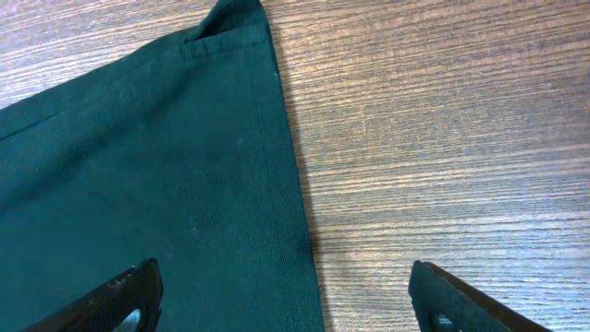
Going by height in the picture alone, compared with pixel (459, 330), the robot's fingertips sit higher.
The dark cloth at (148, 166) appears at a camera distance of 17 centimeters.
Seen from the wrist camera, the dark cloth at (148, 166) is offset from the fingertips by 8 centimeters to the left.
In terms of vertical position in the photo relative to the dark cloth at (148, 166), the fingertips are further down.
